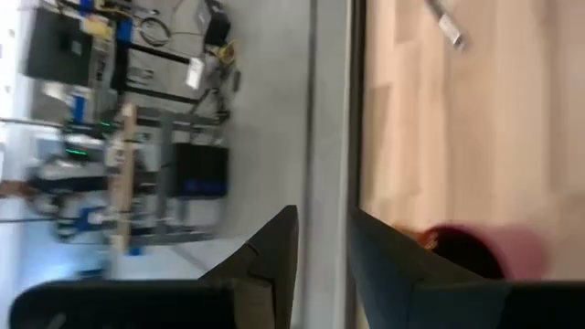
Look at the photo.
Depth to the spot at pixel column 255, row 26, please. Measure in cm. 256.0
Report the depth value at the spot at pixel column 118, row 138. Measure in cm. 254.4
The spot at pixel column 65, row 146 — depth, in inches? 114.0
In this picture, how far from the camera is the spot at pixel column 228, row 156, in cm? 278.6
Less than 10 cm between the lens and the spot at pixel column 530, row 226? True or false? false
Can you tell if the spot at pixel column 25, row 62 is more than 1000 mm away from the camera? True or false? true
